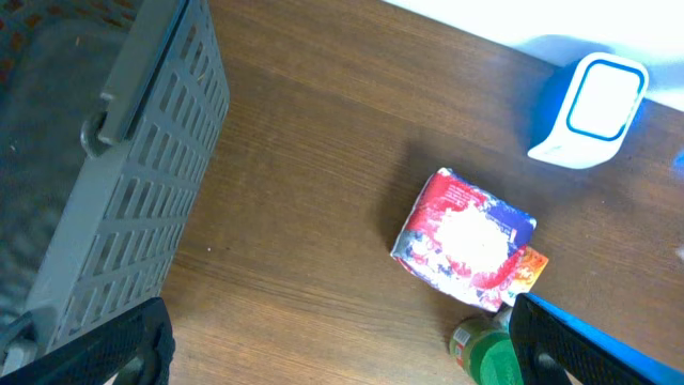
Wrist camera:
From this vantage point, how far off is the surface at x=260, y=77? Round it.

45 cm.

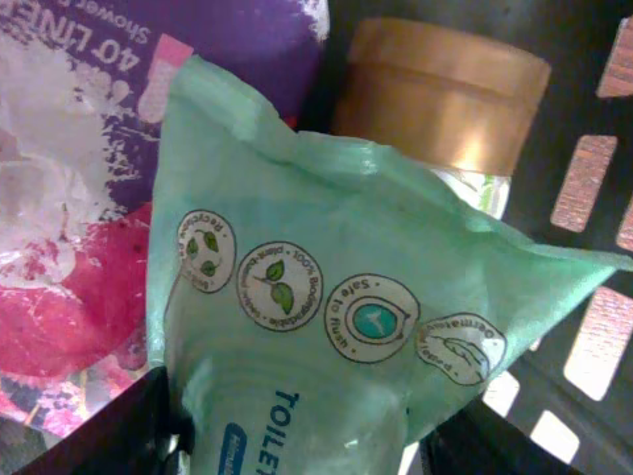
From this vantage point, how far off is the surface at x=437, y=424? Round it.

7 cm.

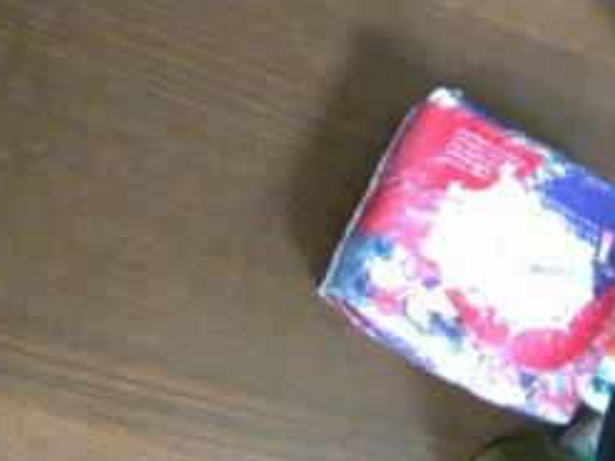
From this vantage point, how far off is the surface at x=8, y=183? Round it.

42 cm.

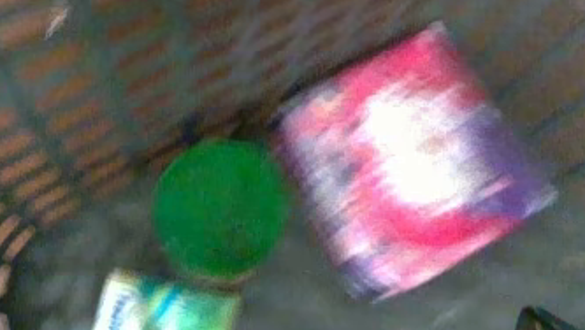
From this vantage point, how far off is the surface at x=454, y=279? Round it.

38 cm.

